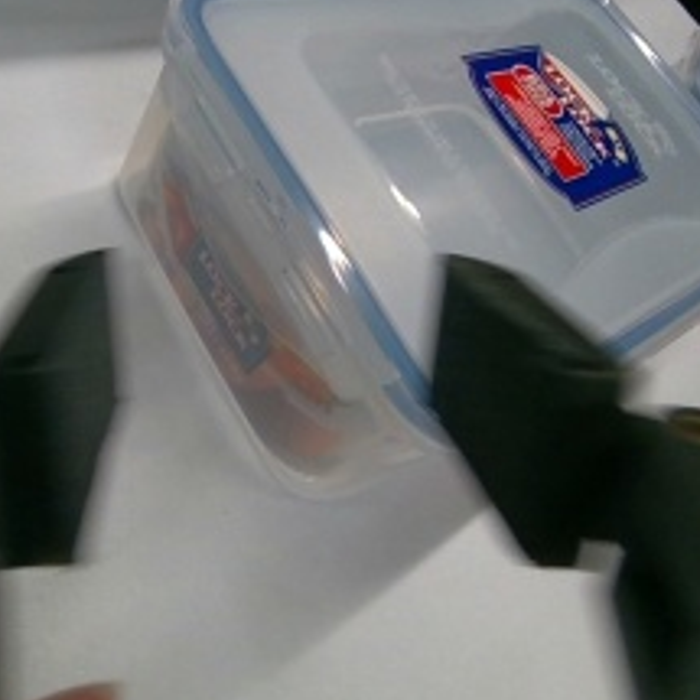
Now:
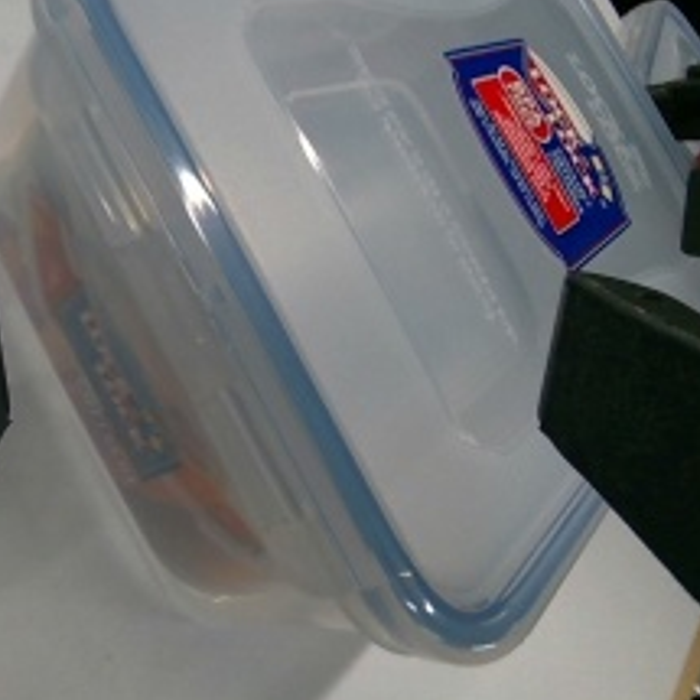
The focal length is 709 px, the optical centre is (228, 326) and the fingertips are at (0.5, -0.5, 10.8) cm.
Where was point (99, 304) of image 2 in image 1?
[212, 242]
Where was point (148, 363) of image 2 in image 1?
[247, 275]
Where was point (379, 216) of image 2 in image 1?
[408, 172]
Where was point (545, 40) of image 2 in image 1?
[565, 45]
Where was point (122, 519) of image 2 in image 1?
[235, 417]
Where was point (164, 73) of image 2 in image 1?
[246, 76]
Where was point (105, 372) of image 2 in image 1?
[218, 295]
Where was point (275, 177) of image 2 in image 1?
[323, 134]
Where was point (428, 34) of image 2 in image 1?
[450, 47]
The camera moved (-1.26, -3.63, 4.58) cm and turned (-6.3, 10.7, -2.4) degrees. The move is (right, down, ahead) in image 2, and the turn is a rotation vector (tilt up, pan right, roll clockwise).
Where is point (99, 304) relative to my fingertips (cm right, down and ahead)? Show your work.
Match in image 1: (212, 242)
Lens distortion: small
Corrected for the turn = (212, 242) rotated by (6.3, -10.7, 2.4) degrees = (81, 155)
Disparity in y = 155 - 304 = -149 px
Pixels from centre = 155 - 326 = -171 px
Depth = (focal length * move down - pixels from centre * move ahead) / disparity = (709 * (-3.63) - (-171) * 4.58) / (-149) = (-2573.67 - (-783.18)) / (-149) = -1790.49 / (-149) = 12.0 cm
Right of the camera = (x - centre x) * depth / focal length = (99 - 228) * 12.0 / 709 = -2.2 cm
Down from the camera = (y - centre y) * depth / focal length = (304 - 326) * 12.0 / 709 = -0.4 cm
From the fingertips = (right, down, depth) - fingertips = (-2.2, -0.4, 12.0) - (0.5, -0.5, 10.8) = (-2.7, 0.1, 1.2) cm
Between the fingers? maybe
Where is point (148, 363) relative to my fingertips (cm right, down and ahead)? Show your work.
Match in image 1: (247, 275)
Lens distortion: small
Corrected for the turn = (247, 275) rotated by (6.3, -10.7, 2.4) degrees = (117, 192)
Disparity in y = 192 - 363 = -171 px
Pixels from centre = 192 - 326 = -134 px
Depth = (focal length * move down - pixels from centre * move ahead) / disparity = (709 * (-3.63) - (-134) * 4.58) / (-171) = (-2573.67 - (-613.72)) / (-171) = -1959.95 / (-171) = 11.5 cm
Right of the camera = (x - centre x) * depth / focal length = (148 - 228) * 11.5 / 709 = -1.3 cm
Down from the camera = (y - centre y) * depth / focal length = (363 - 326) * 11.5 / 709 = 0.6 cm
From the fingertips = (right, down, depth) - fingertips = (-1.3, 0.6, 11.5) - (0.5, -0.5, 10.8) = (-1.8, 1.1, 0.7) cm
Between the fingers? maybe
